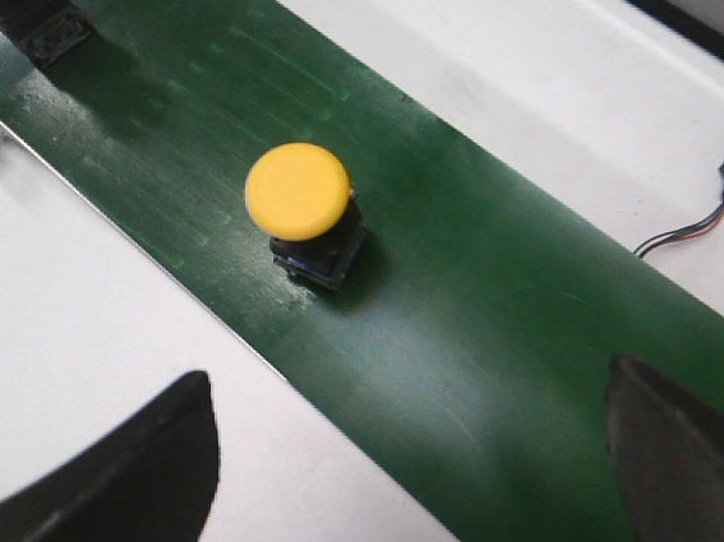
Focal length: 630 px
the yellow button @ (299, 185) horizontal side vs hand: Left.
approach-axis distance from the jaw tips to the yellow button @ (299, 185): 12.1 cm.
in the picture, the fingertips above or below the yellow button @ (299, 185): Below.
